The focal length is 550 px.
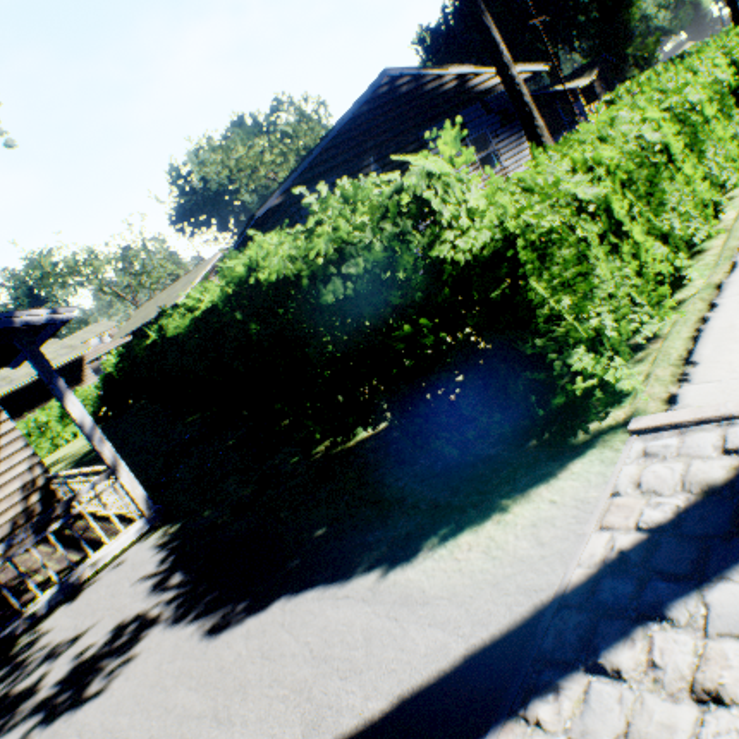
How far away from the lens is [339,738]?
11.4ft

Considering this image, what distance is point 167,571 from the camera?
7.38 metres

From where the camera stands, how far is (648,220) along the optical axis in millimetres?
6110

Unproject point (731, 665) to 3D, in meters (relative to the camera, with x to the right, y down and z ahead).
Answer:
(1.68, 1.36, 2.49)

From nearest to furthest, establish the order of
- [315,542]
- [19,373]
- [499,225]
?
[499,225] < [315,542] < [19,373]

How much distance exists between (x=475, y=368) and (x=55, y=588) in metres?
7.20

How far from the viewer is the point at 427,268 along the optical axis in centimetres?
461

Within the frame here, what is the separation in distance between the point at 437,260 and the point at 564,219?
135 centimetres

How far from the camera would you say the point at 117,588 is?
7.78 meters

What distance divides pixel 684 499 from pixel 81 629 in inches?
277

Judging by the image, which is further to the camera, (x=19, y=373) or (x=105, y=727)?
(x=19, y=373)

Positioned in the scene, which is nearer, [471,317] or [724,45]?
[471,317]

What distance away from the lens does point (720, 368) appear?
178 inches

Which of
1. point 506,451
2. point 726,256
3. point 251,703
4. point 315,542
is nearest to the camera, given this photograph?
point 251,703

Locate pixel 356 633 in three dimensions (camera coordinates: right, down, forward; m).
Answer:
(-0.08, 1.97, 4.24)

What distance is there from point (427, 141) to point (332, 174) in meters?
3.79

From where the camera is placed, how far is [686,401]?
14.4 feet

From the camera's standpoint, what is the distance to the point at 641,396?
14.9ft

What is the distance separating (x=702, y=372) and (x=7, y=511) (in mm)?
13450

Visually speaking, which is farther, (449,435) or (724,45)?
(724,45)

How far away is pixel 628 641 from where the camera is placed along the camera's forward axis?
9.54ft

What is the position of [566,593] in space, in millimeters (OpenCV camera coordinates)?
(1250, 1404, 3450)

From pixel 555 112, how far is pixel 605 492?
236 ft
